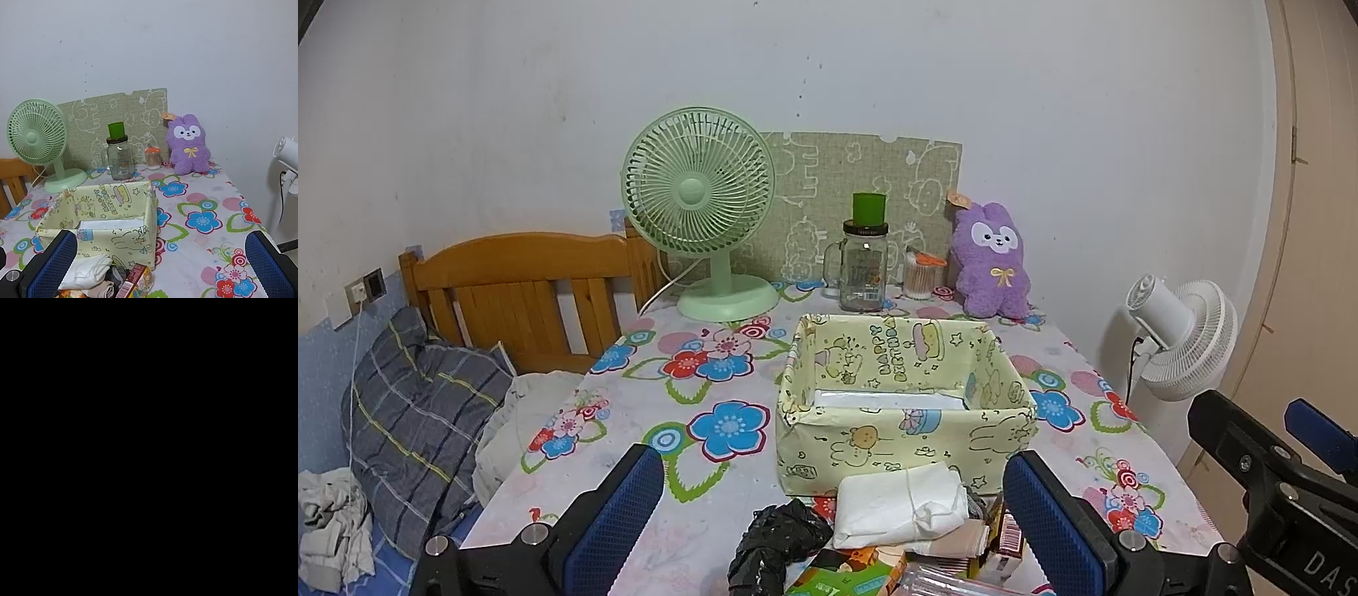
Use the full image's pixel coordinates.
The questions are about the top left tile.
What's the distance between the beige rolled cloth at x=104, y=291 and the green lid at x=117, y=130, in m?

0.488 m

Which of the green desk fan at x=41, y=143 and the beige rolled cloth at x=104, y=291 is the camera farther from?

the green desk fan

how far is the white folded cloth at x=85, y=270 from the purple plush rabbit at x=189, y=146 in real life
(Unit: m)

0.497 m

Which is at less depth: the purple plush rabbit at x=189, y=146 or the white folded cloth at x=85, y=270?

the white folded cloth

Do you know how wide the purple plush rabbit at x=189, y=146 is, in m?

0.122 m

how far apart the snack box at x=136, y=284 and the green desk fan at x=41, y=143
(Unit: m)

0.487 m

